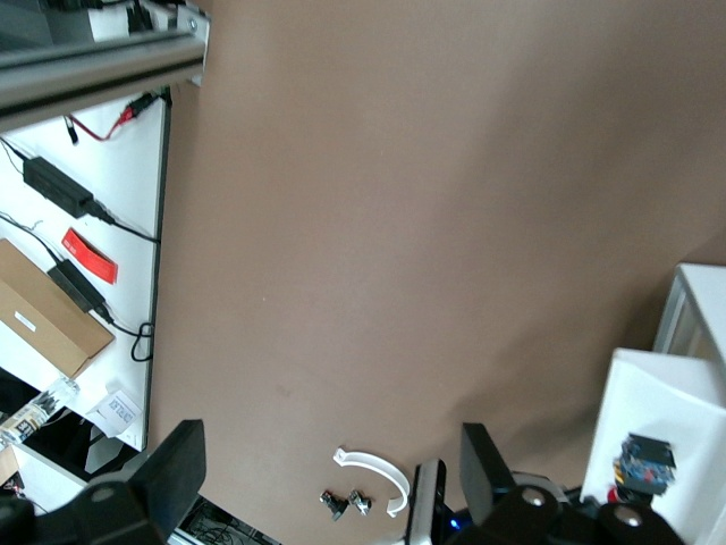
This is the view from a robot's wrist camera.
Tell me the depth offset from the spot at pixel (212, 168) to the spot at pixel (229, 475). A rough figure will do. Tell me briefly. -> 54 cm behind.
The spot at pixel (363, 336) is how far from the camera? A rough figure will do. Tell me briefly. -> Looks like 67 cm.
What is the distance between the camera and the spot at pixel (304, 125)? A rough figure will do. Tell me briefly. -> About 51 cm.
